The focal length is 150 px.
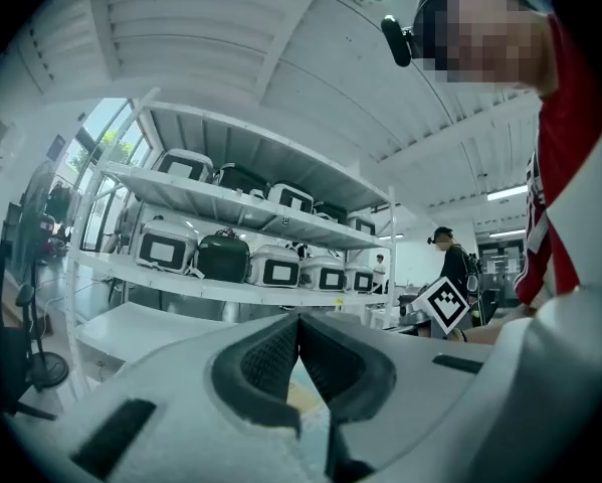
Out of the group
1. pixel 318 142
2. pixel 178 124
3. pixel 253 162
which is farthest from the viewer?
pixel 318 142

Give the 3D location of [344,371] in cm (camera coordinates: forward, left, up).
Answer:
(6.3, -2.3, -6.7)

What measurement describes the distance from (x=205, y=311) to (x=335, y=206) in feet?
9.30

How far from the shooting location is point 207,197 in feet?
2.22

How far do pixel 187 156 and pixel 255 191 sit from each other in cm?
47.1

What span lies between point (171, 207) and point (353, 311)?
1.95m

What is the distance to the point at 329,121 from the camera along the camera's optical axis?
153.4 centimetres

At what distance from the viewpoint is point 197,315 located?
7.289ft

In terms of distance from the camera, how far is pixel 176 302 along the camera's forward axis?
2.11 m

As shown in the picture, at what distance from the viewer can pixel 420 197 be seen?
103.97 inches

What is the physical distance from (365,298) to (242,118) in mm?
2103

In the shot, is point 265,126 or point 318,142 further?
point 318,142

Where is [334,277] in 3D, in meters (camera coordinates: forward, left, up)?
(1.048, -0.235, -0.254)

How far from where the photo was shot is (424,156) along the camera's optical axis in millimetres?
1486

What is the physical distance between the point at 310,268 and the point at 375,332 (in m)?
0.94

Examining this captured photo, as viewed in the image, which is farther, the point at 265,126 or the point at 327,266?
the point at 265,126

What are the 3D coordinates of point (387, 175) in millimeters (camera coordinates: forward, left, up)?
(2203, -1441, 1087)

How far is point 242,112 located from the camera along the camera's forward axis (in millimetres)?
1264

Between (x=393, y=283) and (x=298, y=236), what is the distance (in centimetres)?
88.6

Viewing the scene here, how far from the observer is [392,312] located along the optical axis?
5.046ft

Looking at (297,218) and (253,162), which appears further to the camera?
(253,162)

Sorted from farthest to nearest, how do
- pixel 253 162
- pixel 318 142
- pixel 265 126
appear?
1. pixel 318 142
2. pixel 265 126
3. pixel 253 162

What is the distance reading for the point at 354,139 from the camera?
174.3cm
